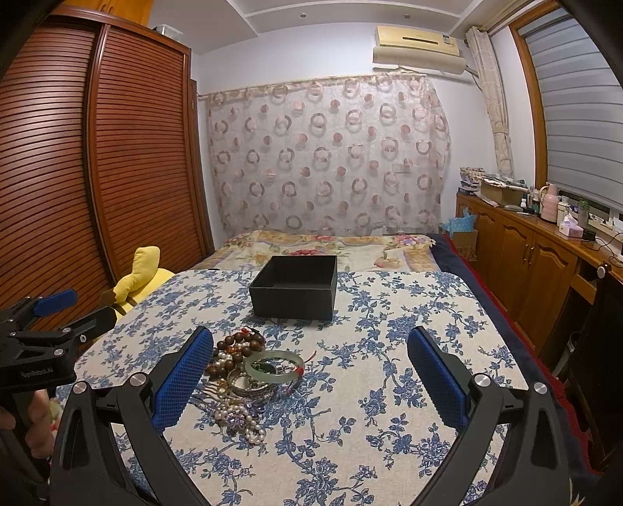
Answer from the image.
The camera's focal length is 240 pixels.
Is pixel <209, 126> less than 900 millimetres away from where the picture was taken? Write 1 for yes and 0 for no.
0
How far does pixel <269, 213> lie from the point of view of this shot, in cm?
Pixel <269, 213> sits about 231.1 centimetres away.
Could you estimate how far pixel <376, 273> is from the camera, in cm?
The depth is 49.8 centimetres.
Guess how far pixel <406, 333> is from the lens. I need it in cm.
Its depth is about 31.8 centimetres.
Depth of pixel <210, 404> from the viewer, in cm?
Close to 22.7 centimetres.
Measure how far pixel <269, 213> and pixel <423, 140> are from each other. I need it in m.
It's about 1.640 metres.
